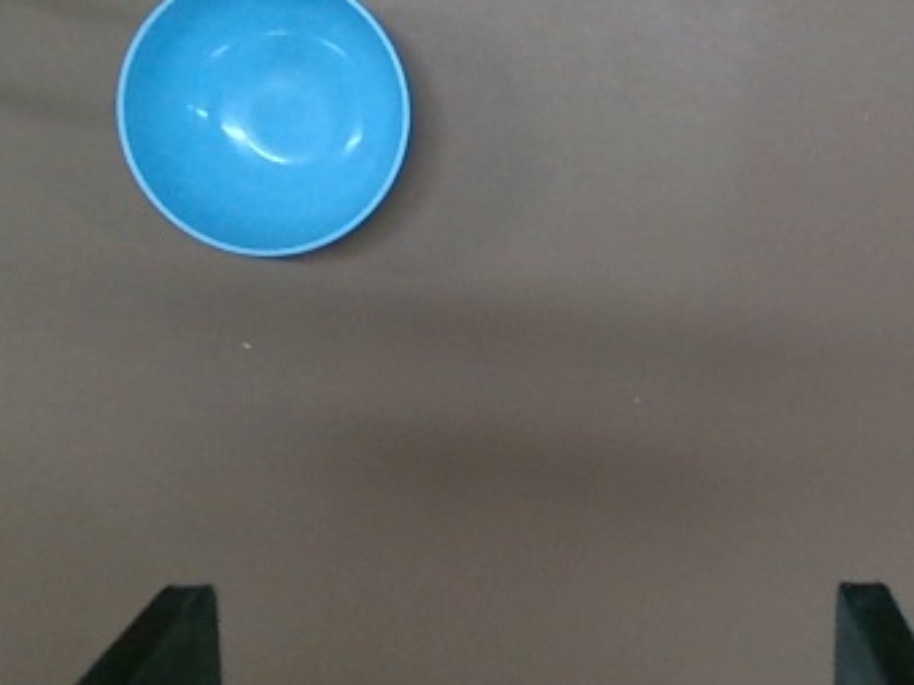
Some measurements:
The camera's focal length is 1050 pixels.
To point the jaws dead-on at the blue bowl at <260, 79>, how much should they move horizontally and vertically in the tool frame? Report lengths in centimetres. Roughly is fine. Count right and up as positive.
-16, 10
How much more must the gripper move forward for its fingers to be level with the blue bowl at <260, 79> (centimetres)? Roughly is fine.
36
